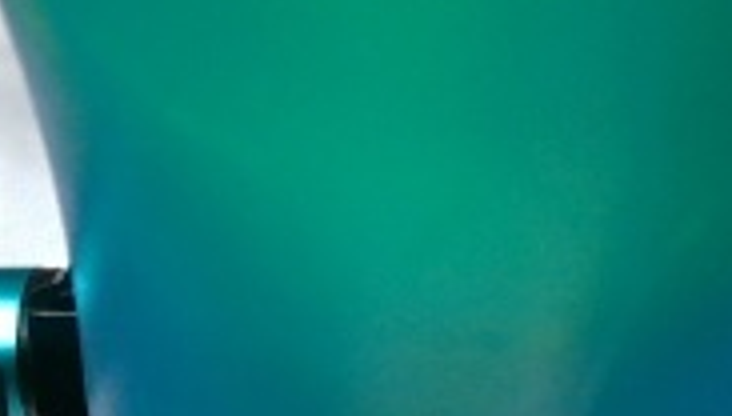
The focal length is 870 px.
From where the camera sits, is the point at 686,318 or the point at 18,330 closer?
the point at 686,318

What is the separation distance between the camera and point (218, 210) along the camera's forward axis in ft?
0.166

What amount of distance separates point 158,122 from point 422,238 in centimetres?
1.6

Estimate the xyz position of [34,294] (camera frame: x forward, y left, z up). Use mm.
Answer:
(86, 34, -9)

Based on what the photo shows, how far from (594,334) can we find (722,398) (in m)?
0.012

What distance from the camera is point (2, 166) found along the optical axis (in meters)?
0.296

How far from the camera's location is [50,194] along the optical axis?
0.941 ft

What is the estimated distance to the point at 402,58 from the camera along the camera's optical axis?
0.045 m

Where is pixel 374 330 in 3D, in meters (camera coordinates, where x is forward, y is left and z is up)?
(0.053, 0.000, -0.007)

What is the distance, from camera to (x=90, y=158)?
2.11 inches

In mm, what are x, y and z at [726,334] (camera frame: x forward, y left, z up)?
(56, -22, -8)

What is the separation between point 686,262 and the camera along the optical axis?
0.052 meters

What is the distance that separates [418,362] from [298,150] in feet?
0.051

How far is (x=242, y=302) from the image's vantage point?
0.054 m

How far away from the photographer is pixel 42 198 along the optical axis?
285 millimetres

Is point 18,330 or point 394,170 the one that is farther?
point 18,330

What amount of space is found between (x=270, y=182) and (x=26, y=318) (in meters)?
0.046

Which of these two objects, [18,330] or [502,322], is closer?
[502,322]

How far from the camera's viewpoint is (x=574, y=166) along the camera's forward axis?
1.87 inches
